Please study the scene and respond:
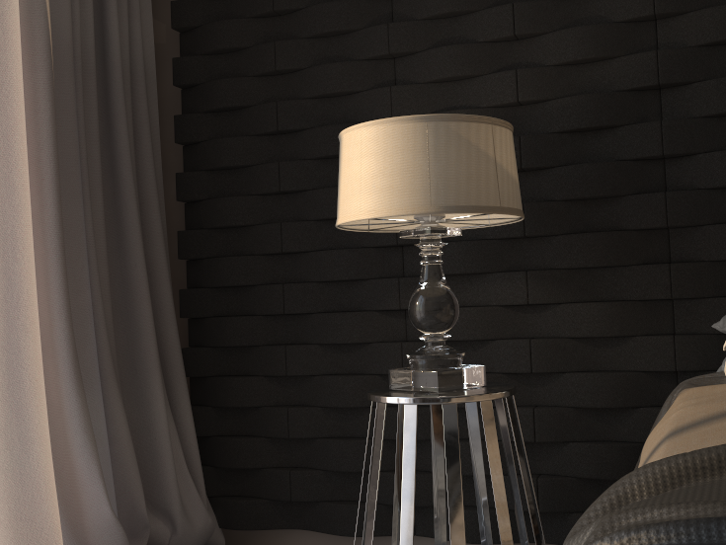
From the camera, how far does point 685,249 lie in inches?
93.7

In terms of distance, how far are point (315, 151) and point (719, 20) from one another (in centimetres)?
126

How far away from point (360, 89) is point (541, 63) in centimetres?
58

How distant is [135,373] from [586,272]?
1391mm

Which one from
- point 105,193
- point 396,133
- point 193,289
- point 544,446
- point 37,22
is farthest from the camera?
point 193,289

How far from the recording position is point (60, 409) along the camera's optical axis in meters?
2.34

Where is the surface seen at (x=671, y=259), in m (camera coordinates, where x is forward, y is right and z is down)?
(2.40, 0.87, -0.04)

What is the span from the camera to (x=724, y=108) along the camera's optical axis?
2.31 metres

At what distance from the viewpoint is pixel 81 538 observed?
7.85 ft

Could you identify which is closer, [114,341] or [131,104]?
[114,341]

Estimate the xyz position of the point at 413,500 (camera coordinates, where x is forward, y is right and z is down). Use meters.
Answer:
(1.93, 0.11, 0.50)

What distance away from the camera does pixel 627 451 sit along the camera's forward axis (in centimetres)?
240

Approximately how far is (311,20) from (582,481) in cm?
166

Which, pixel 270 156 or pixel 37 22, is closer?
pixel 37 22

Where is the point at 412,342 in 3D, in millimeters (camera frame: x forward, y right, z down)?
(2663, 152, 213)

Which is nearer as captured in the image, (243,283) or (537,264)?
(537,264)

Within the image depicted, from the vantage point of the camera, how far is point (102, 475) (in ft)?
7.69

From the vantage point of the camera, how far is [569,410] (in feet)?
8.13

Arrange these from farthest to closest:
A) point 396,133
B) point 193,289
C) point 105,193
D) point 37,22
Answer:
point 193,289, point 105,193, point 37,22, point 396,133

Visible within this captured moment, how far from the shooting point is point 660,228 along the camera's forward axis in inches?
95.0

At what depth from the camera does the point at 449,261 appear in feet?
8.56

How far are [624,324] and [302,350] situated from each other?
101 cm

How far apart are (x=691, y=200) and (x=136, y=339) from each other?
1.68 m
